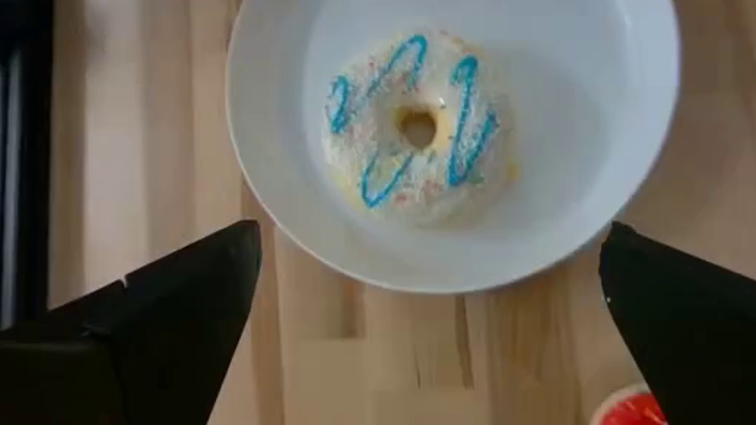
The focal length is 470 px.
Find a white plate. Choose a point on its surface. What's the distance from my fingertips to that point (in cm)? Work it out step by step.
Where the fingertips would meet: pixel (439, 249), depth: about 11.0 cm
White plate: pixel (625, 119), depth: about 18.4 cm
Ahead = object depth - fingertip depth = 18.4 - 11.0 = 7.4 cm
Right of the fingertips: about 8.0 cm
Down from the fingertips: about -3.8 cm
Total distance = sqrt(ahead^2 + right^2 + down^2) = sqrt(7.4^2 + 8.0^2 + (-3.8)^2) = 11.5 cm
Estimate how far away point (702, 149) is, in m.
0.19
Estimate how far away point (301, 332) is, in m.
0.22
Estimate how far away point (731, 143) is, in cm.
18.7
